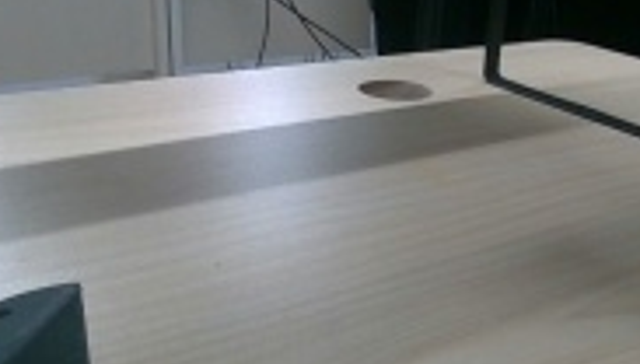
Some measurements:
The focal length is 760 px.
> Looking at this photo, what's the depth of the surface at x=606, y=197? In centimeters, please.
About 30.1 cm
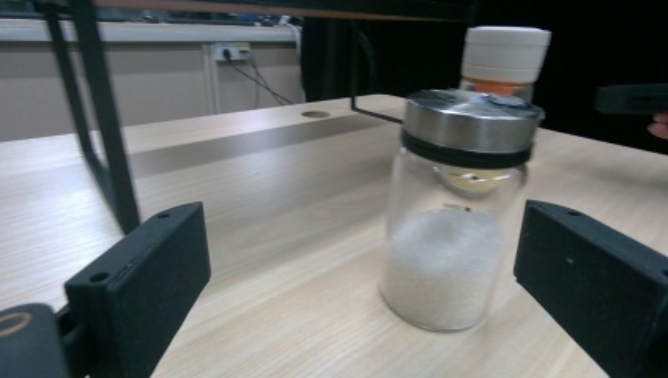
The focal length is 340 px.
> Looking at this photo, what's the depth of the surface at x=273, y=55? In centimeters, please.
About 156.4 cm
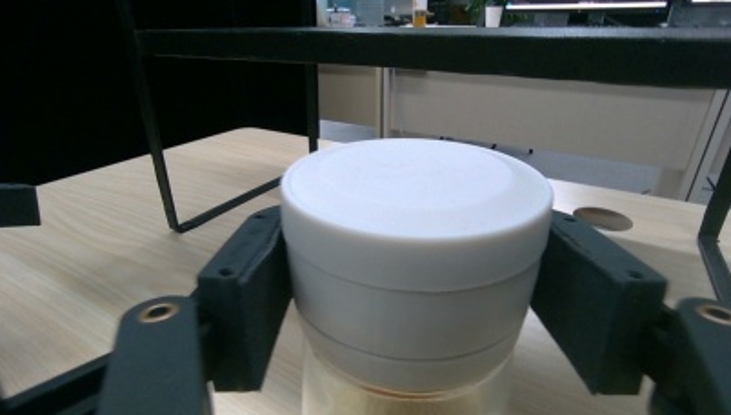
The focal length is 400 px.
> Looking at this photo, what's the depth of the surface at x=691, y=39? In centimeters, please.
About 11.2 cm
